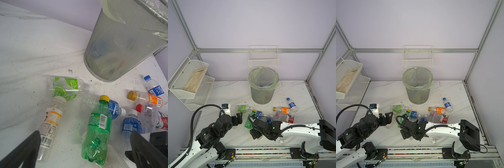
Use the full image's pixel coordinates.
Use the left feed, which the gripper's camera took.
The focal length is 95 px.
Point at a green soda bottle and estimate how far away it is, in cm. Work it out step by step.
Position in the image: (97, 131)
Endpoints: (87, 127), (110, 131)
Size in the image = √((110 − 87)² + (131 − 127)²) = 23 px
Physical size ≈ 5.8 cm
Depth = focal length × physical size / size in the image = 95 × 5.8 / 23 = 24.0 cm
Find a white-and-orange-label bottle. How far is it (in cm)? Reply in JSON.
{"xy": [49, 125], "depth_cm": 23.0}
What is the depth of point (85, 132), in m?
0.301
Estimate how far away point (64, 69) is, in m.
0.392
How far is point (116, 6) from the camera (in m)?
0.232
